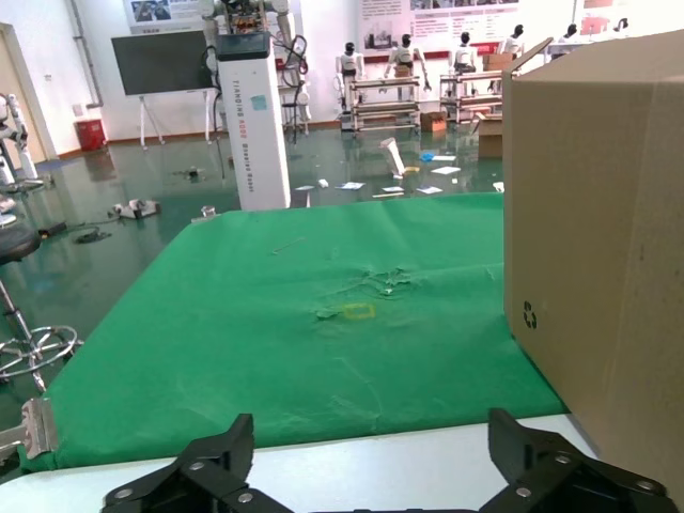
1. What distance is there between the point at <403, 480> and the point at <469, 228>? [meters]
Straight line: 0.516 m.
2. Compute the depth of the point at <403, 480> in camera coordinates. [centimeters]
About 31.2 cm from the camera.
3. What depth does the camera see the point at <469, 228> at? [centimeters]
Close to 74.4 cm.
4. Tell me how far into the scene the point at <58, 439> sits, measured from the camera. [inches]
Maybe 14.4 in.
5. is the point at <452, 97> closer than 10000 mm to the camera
yes
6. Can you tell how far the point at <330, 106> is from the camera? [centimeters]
The point at <330, 106> sits about 605.9 cm away.
